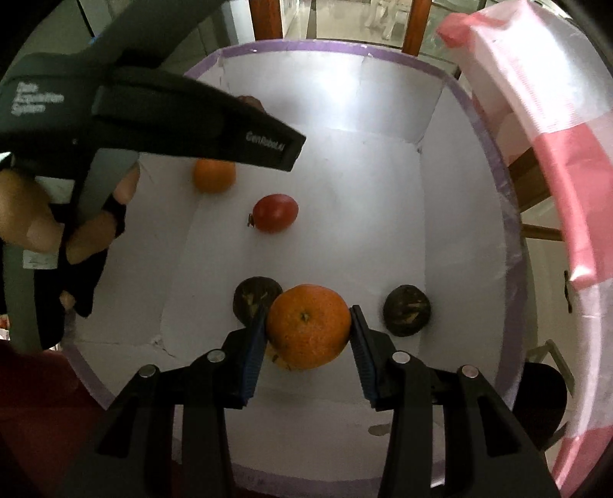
Quick one: in the image, is the red cherry tomato seen at (275, 211) right of the dark round fruit seen at (407, 305) or left of it? Left.
Is the red cherry tomato seen at (275, 211) thinner than 20 mm across? No.
Which way, up or down in the image, would the red cherry tomato seen at (275, 211) have to slide to end up at the dark round fruit seen at (407, 305)? Down.
